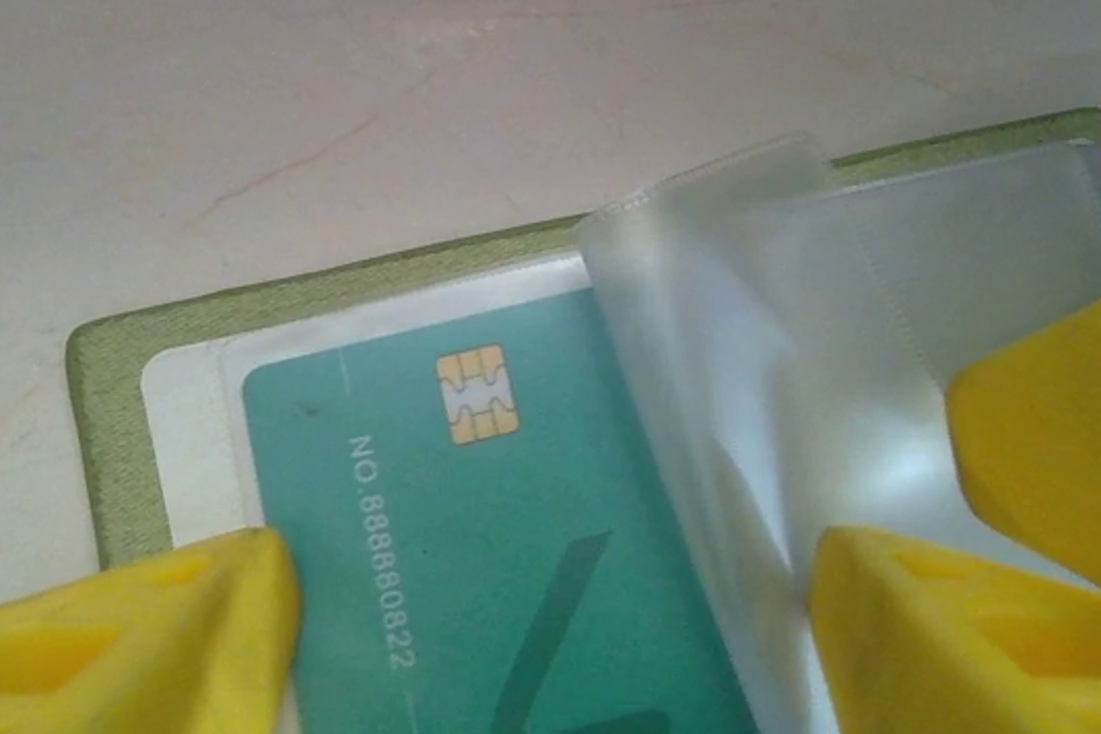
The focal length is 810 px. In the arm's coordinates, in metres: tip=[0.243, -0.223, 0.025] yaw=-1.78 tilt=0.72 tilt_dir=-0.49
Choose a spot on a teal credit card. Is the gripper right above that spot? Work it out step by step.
Teal credit card: pixel (473, 528)
Going straight down, the gripper lands at: (529, 561)
Offset right in the image ≈ -0.007 m
Offset up in the image ≈ 0.004 m
Image right, in the arm's axes = (cos(yaw), sin(yaw)) = (cos(-1.78), sin(-1.78)) = (-0.208, -0.978)
Image up, in the arm's axes = (-sin(yaw), cos(yaw)) = (0.978, -0.208)
Move = offset right · image right + offset up · image up = -0.007 · (-0.208, -0.978) + 0.004 · (0.978, -0.208) = (0.005, 0.006) m
Target = tip + move = (0.243, -0.223) + (0.005, 0.006) = (0.248, -0.217) m
Distance to move = √(0.005² + 0.006²) = 0.008 m
Lined up (within 0.02 m)? 0.008 < 0.02, so yes
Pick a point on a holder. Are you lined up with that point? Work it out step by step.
Holder: pixel (112, 415)
Going straight down, the gripper lands at: (529, 561)
Offset right in the image ≈ -0.051 m
Offset up in the image ≈ 0.018 m
Image right, in the arm's axes = (cos(yaw), sin(yaw)) = (cos(-1.78), sin(-1.78)) = (-0.208, -0.978)
Image up, in the arm's axes = (-sin(yaw), cos(yaw)) = (0.978, -0.208)
Move = offset right · image right + offset up · image up = -0.051 · (-0.208, -0.978) + 0.018 · (0.978, -0.208) = (0.028, 0.046) m
Target = tip + move = (0.243, -0.223) + (0.028, 0.046) = (0.271, -0.177) m
Distance to move = √(0.028² + 0.046²) = 0.054 m
Lined up (within 0.02 m)? 0.054 ≥ 0.02, so no
